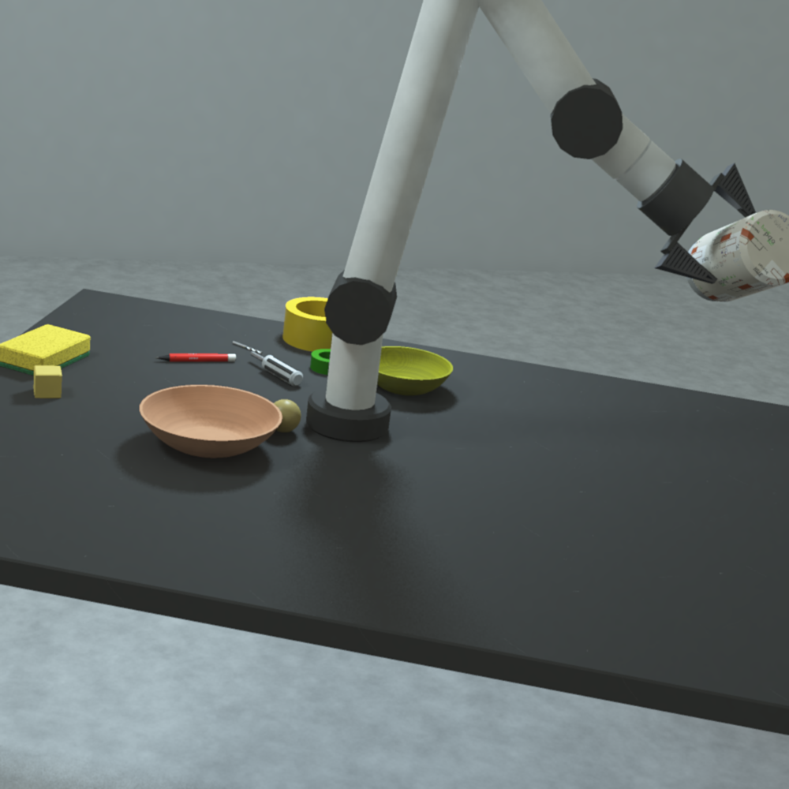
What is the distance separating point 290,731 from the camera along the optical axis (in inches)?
93.58

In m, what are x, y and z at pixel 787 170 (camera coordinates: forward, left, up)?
(5.562, -1.615, 0.920)

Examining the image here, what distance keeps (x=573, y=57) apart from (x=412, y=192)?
233mm

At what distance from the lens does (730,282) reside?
152.9 cm

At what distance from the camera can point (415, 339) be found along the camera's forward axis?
443.2cm

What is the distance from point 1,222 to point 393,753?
2975mm

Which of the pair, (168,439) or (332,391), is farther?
(332,391)

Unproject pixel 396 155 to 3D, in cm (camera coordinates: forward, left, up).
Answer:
(152.1, -0.2, 26.9)

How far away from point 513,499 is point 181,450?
379mm

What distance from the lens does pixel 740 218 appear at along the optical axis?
5.583 m

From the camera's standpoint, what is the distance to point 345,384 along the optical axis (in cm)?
162.3

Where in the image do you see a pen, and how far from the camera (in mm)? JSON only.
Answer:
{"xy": [198, 357], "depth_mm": 1813}

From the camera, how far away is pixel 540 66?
1.474 metres

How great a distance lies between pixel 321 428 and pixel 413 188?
30.9 centimetres

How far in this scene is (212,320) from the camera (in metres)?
1.983

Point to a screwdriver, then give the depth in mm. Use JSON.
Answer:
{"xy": [280, 369], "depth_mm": 1782}

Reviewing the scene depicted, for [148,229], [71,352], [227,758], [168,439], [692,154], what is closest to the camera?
[168,439]

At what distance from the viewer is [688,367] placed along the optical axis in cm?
450.6
